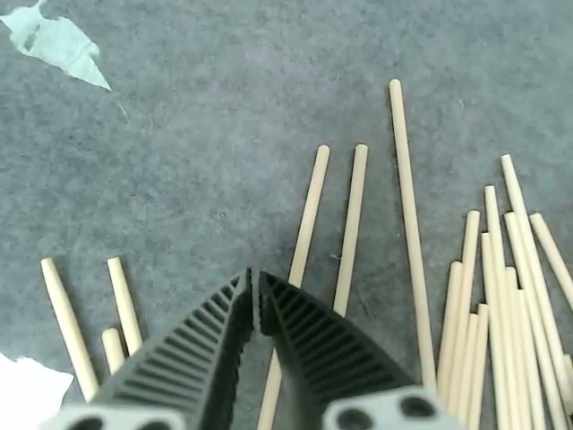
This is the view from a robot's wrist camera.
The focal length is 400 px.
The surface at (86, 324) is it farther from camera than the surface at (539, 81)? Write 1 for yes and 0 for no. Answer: 0
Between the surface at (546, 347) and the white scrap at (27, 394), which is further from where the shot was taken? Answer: The surface at (546, 347).
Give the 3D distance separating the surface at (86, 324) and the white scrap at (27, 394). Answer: 3.1 cm.
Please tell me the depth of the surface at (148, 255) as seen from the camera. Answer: 16.5 cm.
